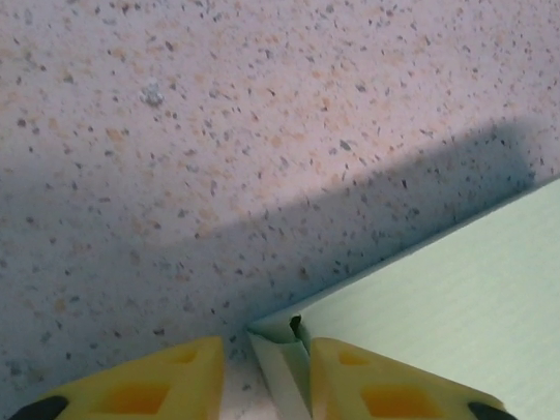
Can you estimate how far the point at <385, 62> is from the point at <438, 400> (cm)?
14.1 cm
Report the depth difference of the point at <375, 88> with respect to the point at <201, 29>. I need it in cm.
2.3 cm
Estimate the distance from the camera to the point at <385, 62>. I need it in cm.
17.0 cm
Is the point at <324, 80> farther from the camera than the point at <438, 400>, or is it the other way around?
The point at <324, 80>
How far is the point at <413, 172> from me, looking through this camera (cm)?
16.6 cm
